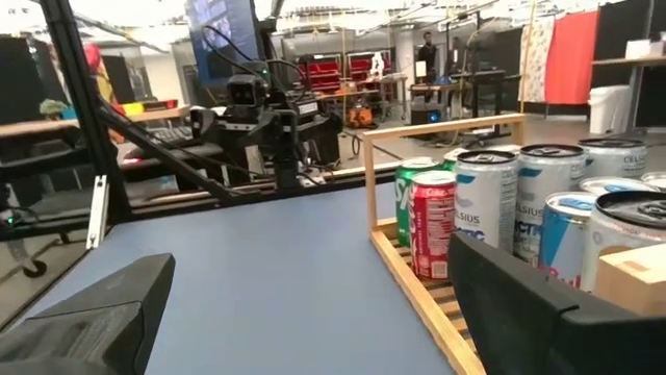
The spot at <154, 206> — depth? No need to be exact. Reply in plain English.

Close to 76 centimeters.

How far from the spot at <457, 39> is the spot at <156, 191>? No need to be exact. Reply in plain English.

Around 463 centimeters, point to point.

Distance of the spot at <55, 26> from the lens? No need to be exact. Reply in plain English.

61 centimeters.

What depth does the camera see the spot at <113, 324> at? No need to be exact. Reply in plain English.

Roughly 7 centimeters.

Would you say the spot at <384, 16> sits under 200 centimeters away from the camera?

No.

